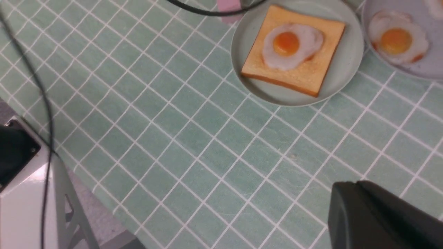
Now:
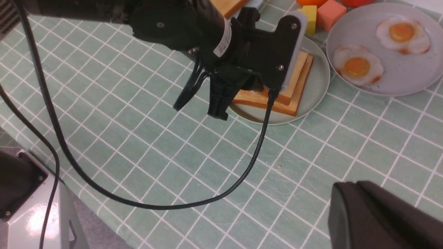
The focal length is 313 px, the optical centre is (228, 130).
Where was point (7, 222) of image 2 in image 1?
[0, 195]
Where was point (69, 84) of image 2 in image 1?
[64, 43]
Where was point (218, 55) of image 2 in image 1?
moved
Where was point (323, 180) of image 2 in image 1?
[341, 174]
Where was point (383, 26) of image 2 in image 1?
out of view
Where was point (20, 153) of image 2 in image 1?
[11, 120]
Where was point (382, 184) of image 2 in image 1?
[408, 184]
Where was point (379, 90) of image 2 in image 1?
[419, 71]
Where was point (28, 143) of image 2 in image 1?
[20, 109]
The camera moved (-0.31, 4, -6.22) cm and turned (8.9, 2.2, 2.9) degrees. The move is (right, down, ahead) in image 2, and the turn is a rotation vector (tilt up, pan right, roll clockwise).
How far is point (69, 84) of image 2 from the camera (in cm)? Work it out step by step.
Same point in image 1: (64, 43)
Lens distortion: small
Without the rotation = (64, 43) rotated by (-8.9, -2.2, -2.9) degrees = (50, 101)
Parallax in x = 50 - 69 = -19 px
Pixels from centre = 50 - 228 = -178 px
Depth = (focal length · move right - pixels from centre · move ahead) / parallax = (313 · (-0.31) - (-178) · (-6.22)) / (-19) = (-97.03 - 1107.16) / (-19) = -1204.19 / (-19) = 63.4 cm
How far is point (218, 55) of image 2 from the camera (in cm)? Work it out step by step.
Same point in image 1: it moved, so can't triangulate
Estimated depth ≈ 33.8 cm
